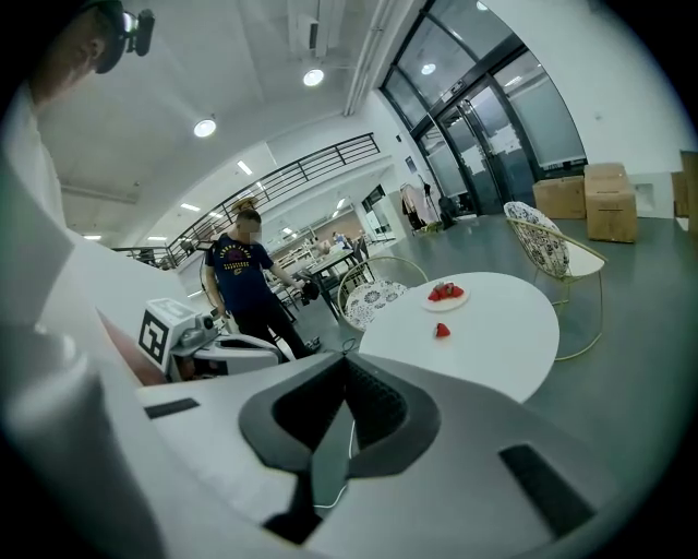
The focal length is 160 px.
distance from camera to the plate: 41.1 centimetres
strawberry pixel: [442, 331]
